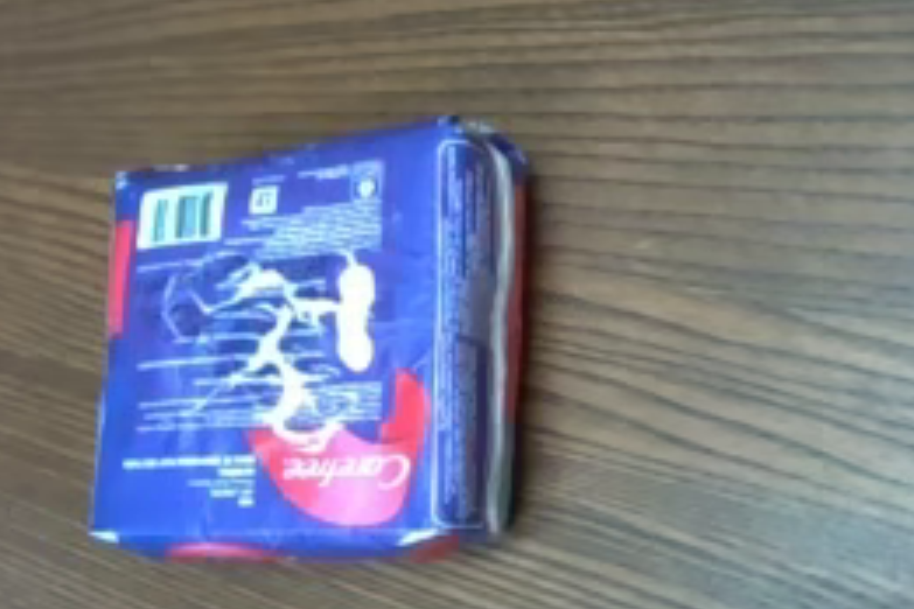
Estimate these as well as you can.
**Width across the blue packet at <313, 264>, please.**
12.7 cm

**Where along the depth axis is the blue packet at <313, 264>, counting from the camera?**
32.5 cm

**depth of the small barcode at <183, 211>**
34.8 cm

